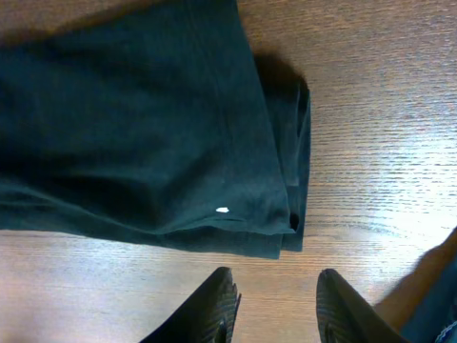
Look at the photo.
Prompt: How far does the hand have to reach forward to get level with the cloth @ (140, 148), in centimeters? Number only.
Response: 9.9

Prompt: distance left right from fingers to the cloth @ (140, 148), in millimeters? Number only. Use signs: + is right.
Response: -80

